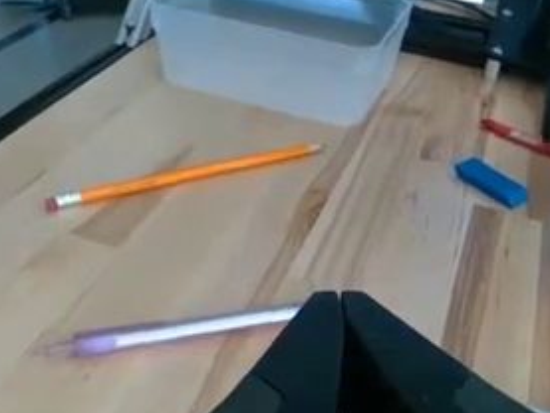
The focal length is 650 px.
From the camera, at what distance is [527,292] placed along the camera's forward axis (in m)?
0.350

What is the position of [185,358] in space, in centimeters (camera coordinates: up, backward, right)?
(-7.1, -30.2, -4.2)

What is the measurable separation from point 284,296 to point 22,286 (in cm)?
13.6

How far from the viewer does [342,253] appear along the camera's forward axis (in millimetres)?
369

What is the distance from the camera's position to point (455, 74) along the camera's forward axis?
1.884ft

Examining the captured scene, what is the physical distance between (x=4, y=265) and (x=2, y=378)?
0.077m

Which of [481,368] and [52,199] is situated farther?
[52,199]

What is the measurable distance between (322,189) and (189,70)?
165 millimetres

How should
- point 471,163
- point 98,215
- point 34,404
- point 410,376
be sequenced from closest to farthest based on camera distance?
point 410,376, point 34,404, point 98,215, point 471,163

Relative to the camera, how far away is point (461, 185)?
431 millimetres

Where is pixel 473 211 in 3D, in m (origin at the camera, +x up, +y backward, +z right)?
(-0.003, -0.409, 0.127)

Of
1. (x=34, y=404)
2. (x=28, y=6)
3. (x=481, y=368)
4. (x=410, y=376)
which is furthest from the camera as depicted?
(x=28, y=6)

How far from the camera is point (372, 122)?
49.5 cm

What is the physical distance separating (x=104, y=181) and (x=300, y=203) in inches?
4.96

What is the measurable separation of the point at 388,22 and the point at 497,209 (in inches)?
8.07

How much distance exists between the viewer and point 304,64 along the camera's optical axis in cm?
46.5

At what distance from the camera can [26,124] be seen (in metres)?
0.461

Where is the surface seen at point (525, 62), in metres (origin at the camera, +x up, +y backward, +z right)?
(0.127, -0.565, 0.221)

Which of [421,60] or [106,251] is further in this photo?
[421,60]

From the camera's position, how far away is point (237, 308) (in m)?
0.329

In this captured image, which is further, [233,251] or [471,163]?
[471,163]

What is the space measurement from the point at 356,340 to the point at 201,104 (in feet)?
1.409

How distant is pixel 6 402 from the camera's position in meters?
0.277
